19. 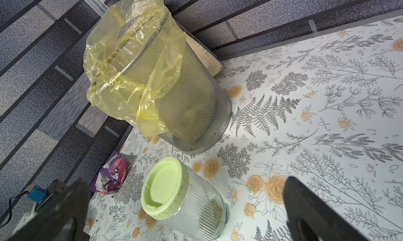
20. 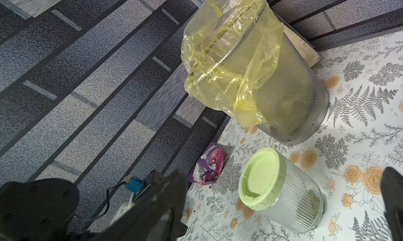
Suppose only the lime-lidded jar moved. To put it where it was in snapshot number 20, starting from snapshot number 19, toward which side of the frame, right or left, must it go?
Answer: right
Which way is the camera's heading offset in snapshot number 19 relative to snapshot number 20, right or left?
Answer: right
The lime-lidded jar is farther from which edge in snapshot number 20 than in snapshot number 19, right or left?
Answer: left
